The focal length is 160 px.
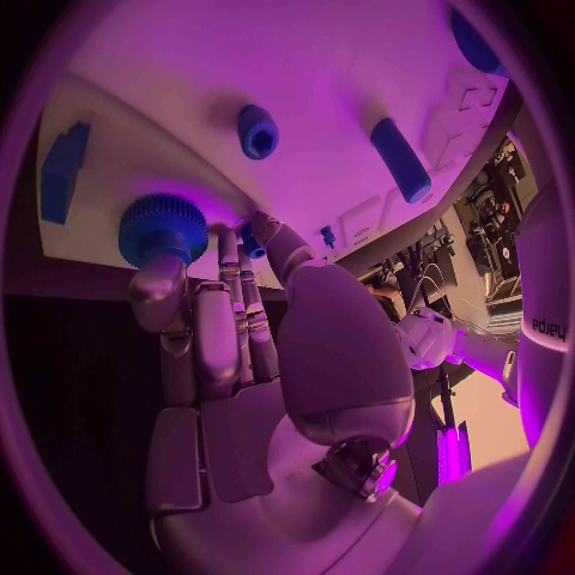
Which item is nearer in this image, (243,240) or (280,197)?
(280,197)

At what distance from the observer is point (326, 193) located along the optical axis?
0.120 meters

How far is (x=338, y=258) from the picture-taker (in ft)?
1.053

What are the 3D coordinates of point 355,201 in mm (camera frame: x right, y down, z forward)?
(75, -70, 148)

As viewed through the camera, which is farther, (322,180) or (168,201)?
(322,180)

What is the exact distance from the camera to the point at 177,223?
80 millimetres

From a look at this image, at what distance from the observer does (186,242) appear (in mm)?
93

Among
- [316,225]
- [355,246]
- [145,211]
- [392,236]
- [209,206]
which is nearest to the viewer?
[145,211]

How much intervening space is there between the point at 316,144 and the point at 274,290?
308 mm

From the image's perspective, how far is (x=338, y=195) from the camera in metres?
0.129

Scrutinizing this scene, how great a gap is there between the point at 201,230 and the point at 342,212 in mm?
139

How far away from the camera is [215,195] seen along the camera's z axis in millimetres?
89

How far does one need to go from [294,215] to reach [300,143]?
0.214 ft

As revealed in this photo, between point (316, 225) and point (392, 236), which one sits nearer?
point (316, 225)

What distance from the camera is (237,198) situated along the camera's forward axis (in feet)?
0.325

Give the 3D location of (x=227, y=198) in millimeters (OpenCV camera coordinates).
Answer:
(-36, -46, 95)

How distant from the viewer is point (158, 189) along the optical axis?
2.61 inches

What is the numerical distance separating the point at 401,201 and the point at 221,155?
0.686ft

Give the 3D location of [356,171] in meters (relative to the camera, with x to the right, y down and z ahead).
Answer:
(0.055, -0.069, 0.102)

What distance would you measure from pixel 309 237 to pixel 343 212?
0.046 m

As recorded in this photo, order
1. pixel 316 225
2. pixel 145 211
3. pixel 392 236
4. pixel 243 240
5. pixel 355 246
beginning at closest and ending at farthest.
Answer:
pixel 145 211 < pixel 243 240 < pixel 316 225 < pixel 355 246 < pixel 392 236

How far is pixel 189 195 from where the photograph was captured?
8.0cm

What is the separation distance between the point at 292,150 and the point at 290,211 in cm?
5.4
